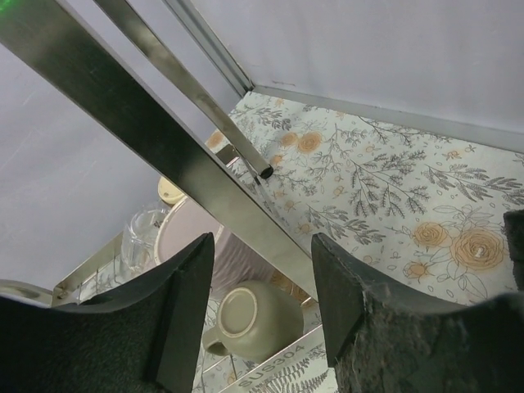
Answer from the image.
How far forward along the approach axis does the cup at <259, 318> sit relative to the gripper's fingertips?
0.8 centimeters
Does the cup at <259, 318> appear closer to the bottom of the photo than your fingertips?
yes
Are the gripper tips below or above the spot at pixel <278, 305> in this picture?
above
